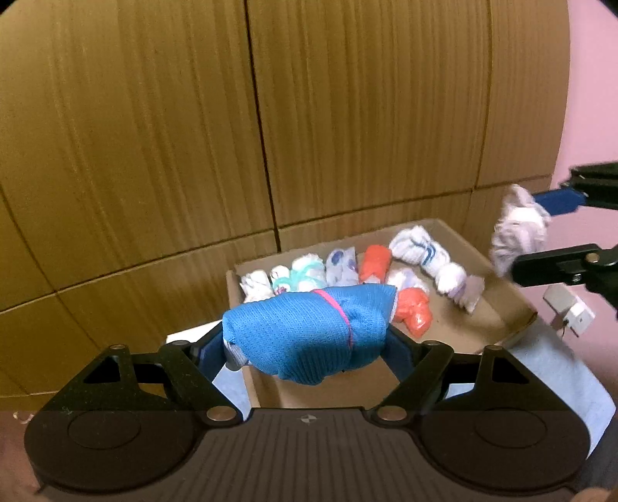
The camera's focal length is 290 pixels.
viewer distance to point (x=511, y=181) (mm)	430
depth to point (x=257, y=129) (mm)	264
distance between point (x=257, y=129) and point (x=253, y=139) (mm)	11
depth offset point (x=463, y=104) relative to point (x=63, y=235) (mm)	55
farther from viewpoint point (x=171, y=366) vs point (x=202, y=117)	point (x=202, y=117)
dist point (x=63, y=235) to point (x=171, y=366) (mm)	303
distance from point (x=202, y=117) to point (x=511, y=181) (mm)	525
